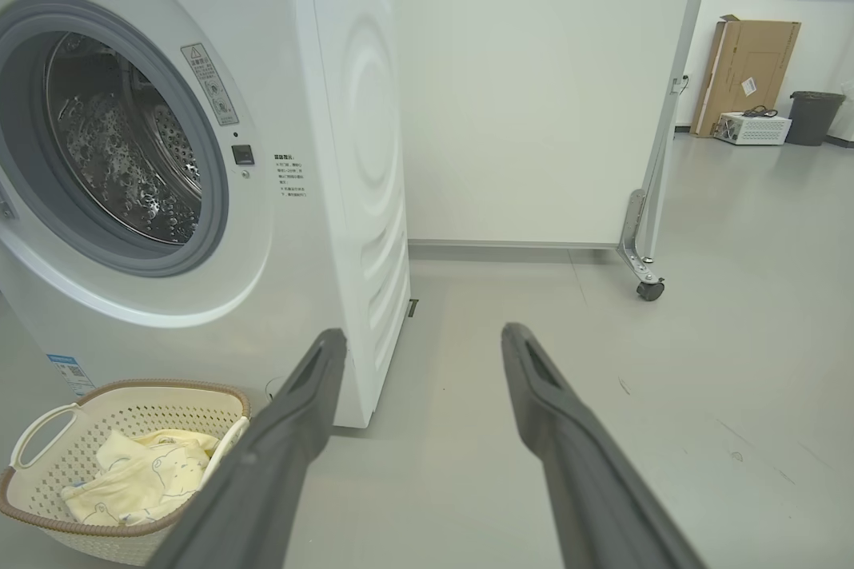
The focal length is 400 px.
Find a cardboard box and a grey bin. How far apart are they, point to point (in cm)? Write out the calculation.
Cardboard box: at (746, 72), depth ≈ 243.4 cm
Grey bin: at (814, 117), depth ≈ 238.2 cm
Gap in the image plane ≈ 50.0 cm
Depth gap = 243.4 - 238.2 = 5.2 cm
Straight-line distance = √(gap in the image plane² + depth gap²) = √(50.0² + 5.2²) = 50.3 cm
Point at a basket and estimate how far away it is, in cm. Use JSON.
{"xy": [122, 391], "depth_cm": 61.3}
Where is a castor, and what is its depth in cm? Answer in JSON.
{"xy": [650, 289], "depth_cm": 98.9}
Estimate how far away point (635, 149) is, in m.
0.992
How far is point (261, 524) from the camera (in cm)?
6.4
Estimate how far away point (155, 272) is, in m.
0.563
